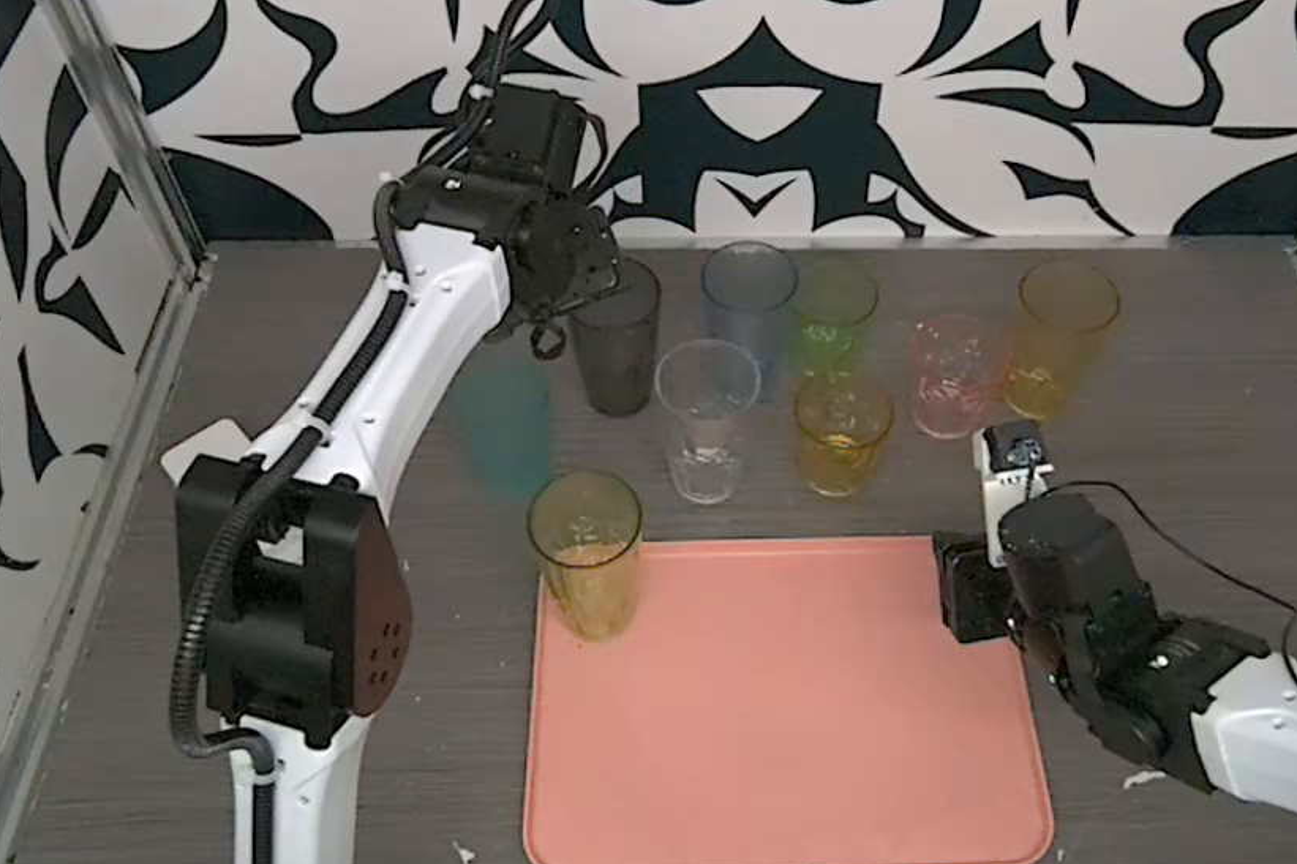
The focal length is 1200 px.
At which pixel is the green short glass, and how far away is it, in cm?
(833, 299), 107.7 cm
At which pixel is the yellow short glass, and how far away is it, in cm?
(844, 419), 105.2 cm
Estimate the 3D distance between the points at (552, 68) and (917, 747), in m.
0.69
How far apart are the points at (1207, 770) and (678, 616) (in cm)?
49.5
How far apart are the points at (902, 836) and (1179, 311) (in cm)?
66.4
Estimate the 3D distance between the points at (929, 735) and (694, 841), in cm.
19.4
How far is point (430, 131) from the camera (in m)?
1.17
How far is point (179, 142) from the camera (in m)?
1.19
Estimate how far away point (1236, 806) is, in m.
0.61
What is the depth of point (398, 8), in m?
1.08
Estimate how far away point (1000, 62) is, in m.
1.14
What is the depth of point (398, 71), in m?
1.12
